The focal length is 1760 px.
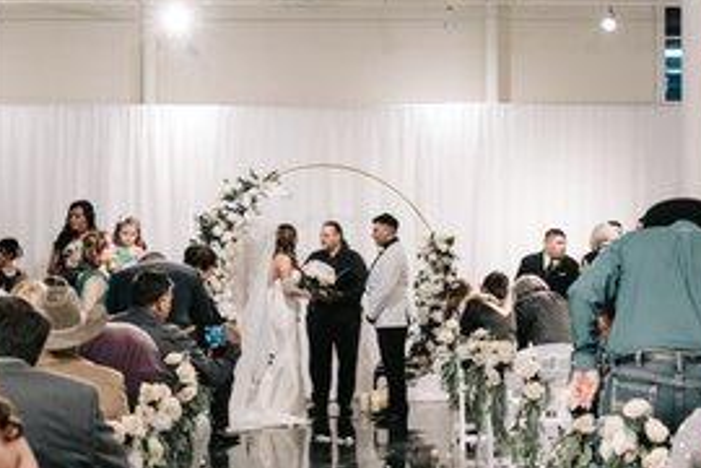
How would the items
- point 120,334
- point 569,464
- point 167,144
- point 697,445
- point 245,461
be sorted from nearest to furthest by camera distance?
point 697,445, point 569,464, point 120,334, point 245,461, point 167,144

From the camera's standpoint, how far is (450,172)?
56.5ft

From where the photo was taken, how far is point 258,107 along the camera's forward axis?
1724 cm

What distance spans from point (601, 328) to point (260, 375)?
26.2 ft

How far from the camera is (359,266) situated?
44.1 ft

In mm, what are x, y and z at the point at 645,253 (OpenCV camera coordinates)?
(1068, 70, 6377)

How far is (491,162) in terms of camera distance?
1722cm

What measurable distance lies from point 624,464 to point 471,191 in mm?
11699

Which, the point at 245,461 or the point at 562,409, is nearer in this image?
the point at 562,409

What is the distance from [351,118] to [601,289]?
35.9 feet

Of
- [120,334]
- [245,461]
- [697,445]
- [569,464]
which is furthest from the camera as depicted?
[245,461]

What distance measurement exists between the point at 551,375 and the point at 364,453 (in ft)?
11.3

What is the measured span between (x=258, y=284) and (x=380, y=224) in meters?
2.59

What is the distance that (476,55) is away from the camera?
18.4m

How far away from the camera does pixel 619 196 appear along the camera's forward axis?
1733cm

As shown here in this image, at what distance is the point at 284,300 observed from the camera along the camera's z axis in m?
14.0

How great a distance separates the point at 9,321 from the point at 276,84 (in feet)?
44.9

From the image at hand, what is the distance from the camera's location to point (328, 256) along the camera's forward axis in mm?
13373

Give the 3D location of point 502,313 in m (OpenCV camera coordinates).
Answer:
(0.96, 0.50, 11.13)

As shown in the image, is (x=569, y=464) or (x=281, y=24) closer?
(x=569, y=464)

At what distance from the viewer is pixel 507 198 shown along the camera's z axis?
17304 mm

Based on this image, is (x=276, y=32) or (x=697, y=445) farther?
(x=276, y=32)

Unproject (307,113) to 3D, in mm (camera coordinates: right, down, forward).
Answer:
(-421, -1187, 17226)
